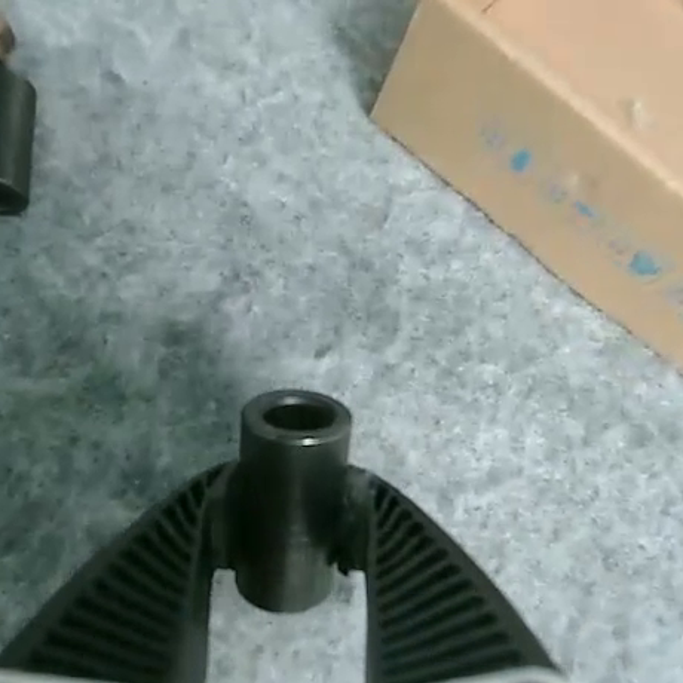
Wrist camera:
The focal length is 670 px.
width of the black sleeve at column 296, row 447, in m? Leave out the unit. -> 0.021
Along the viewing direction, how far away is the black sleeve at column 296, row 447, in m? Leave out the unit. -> 0.108
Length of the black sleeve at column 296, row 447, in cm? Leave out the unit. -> 4.0
